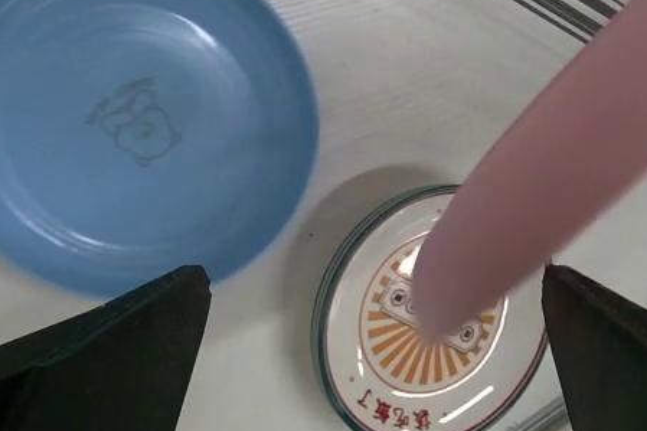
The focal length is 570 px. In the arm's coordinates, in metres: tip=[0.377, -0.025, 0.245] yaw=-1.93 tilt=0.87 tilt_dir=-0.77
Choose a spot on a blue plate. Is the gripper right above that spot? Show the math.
Blue plate: at (114, 108)
Spot straight below the gripper: (226, 206)
Gap right in the picture: about -0.060 m
Gap up in the picture: about 0.058 m
Picture right, in the arm's axes = (cos(yaw), sin(yaw)) = (cos(-1.93), sin(-1.93)) = (-0.352, -0.936)
Picture up, in the arm's axes = (-sin(yaw), cos(yaw)) = (0.936, -0.352)
Move = gap right * picture right + gap up * picture up = -0.060 * (-0.352, -0.936) + 0.058 * (0.936, -0.352) = (0.075, 0.036) m
Target = tip + move = (0.377, -0.025) + (0.075, 0.036) = (0.452, 0.011) m
Length of the move = sqrt(0.075^2 + 0.036^2) = 0.083 m
Lined up (within 0.02 m)? 0.083 >= 0.02, so no
